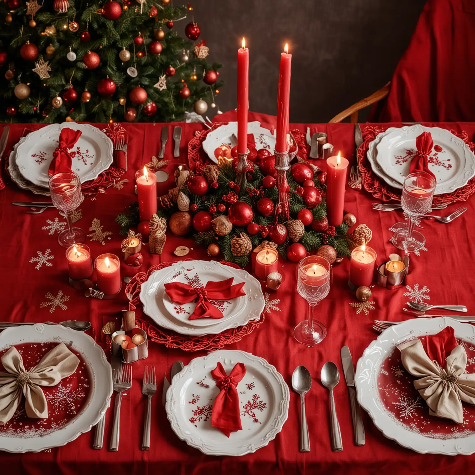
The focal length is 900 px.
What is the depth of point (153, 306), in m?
1.953
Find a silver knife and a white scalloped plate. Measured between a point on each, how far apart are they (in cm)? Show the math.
Silver knife: at (352, 396), depth ≈ 178.7 cm
White scalloped plate: at (251, 400), depth ≈ 177.1 cm
Gap in the image plane ≈ 20.0 cm
Depth gap = 178.7 - 177.1 = 1.6 cm
Total distance = √(gap in the image plane² + depth gap²) = √(20.0² + 1.6²) = 20.1 cm
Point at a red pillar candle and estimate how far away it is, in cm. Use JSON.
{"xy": [242, 98], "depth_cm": 196.7}
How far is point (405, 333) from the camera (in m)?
1.894
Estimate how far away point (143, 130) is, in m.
2.461
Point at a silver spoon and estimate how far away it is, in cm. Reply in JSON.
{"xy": [330, 383], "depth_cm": 181.1}
